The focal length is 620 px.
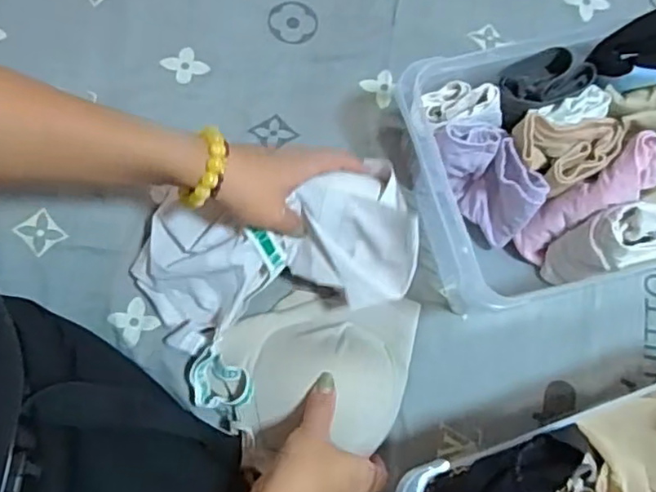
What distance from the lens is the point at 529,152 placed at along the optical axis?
22.56 inches

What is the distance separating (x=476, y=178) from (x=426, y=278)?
0.11m

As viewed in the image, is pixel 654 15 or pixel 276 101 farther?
pixel 276 101

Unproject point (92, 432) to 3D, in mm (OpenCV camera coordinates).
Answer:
(-171, 135, 438)

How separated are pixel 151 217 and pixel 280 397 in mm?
207

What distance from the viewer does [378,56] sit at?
2.228 ft

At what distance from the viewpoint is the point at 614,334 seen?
0.63 m

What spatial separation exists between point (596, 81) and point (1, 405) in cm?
54.6

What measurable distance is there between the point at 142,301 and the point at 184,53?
0.899 ft

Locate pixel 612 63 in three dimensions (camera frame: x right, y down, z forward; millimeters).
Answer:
(248, -161, 576)

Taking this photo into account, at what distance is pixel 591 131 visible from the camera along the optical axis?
57.3cm

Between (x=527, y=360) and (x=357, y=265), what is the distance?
0.20 metres

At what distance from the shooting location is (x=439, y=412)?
0.59 metres

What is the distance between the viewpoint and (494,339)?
0.61m

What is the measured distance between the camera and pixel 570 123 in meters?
0.58

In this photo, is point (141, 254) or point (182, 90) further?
point (182, 90)

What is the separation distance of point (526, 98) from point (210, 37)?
0.34 meters

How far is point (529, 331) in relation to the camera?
615 mm

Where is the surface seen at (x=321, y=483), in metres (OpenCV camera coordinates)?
(-0.006, 0.175, 0.458)

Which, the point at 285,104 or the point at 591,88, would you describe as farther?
the point at 285,104

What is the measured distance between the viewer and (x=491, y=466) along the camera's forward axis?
0.45m
